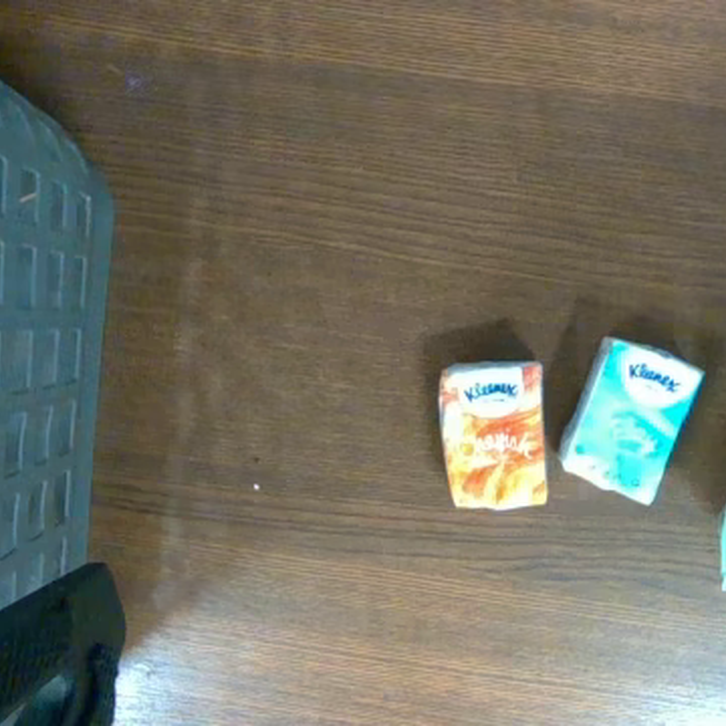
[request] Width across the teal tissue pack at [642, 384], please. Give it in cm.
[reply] 5.2
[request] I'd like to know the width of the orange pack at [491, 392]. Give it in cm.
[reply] 5.3
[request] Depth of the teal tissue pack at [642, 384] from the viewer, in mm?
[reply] 338
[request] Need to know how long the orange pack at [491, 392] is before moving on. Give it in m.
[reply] 0.077
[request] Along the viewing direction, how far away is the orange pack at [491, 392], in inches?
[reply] 13.6
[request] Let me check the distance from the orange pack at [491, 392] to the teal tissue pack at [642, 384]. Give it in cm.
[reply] 7.8
